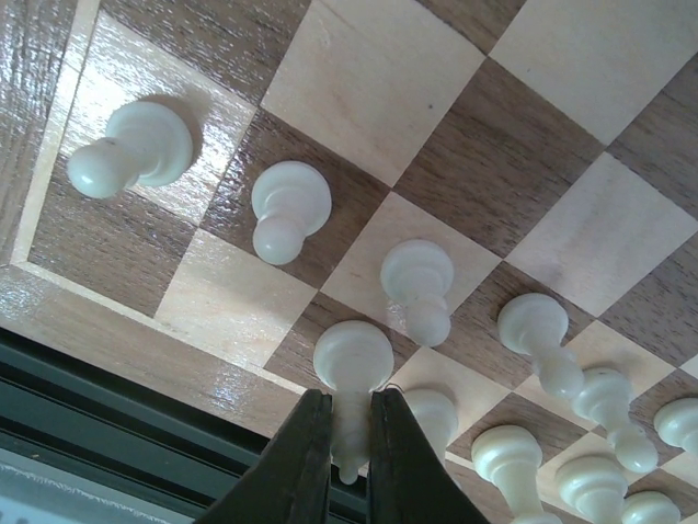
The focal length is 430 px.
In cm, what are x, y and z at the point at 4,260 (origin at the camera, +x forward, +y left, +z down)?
(9.9, 8.0, 0.0)

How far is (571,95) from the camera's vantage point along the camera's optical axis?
0.079 m

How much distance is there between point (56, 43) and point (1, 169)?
0.030 metres

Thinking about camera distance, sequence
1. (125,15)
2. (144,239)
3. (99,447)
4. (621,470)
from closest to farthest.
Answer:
1. (125,15)
2. (144,239)
3. (621,470)
4. (99,447)

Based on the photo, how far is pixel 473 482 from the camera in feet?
0.455

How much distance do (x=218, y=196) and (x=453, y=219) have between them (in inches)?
1.97

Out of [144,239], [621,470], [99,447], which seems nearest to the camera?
[144,239]

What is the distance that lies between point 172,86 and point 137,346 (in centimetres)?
6.8

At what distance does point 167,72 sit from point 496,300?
0.085 meters

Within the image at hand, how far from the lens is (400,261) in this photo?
91 mm

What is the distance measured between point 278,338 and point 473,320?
0.049 metres

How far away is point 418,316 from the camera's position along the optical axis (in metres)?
0.079

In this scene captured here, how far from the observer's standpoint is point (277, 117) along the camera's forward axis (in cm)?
8.2

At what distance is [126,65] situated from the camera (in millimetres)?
78

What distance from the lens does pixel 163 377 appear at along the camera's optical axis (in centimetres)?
11.7

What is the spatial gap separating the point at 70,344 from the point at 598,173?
0.435 feet

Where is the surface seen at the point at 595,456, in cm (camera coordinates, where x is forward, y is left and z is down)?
(13.1, -7.6, 6.0)

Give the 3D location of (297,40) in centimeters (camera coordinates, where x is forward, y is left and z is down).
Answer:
(7.5, 0.9, -3.9)

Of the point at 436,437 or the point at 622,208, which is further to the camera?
the point at 436,437

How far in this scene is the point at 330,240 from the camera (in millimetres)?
95

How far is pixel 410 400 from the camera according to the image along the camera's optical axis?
0.377 feet

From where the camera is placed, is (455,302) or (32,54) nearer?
(32,54)

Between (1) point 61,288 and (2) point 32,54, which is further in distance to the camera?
(1) point 61,288
